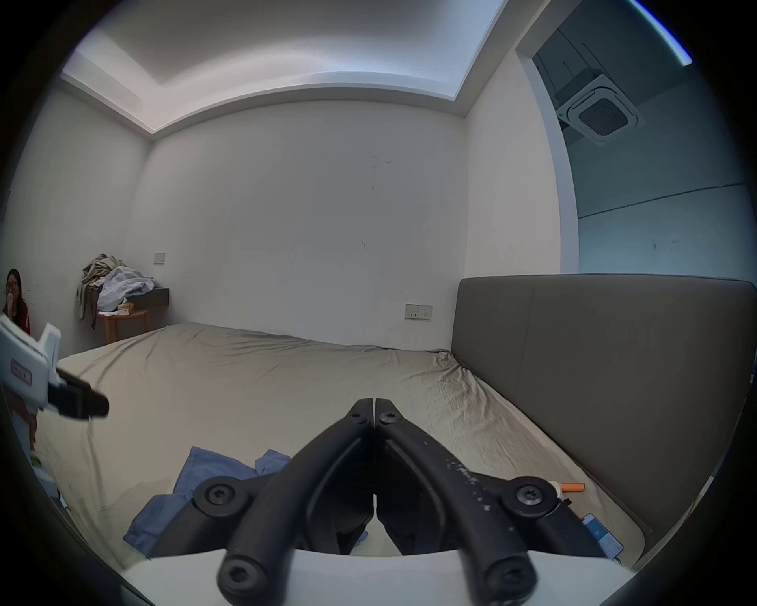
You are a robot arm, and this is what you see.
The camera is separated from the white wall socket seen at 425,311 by 55.7 inches.
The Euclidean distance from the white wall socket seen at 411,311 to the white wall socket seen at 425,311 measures 3.5 inches.
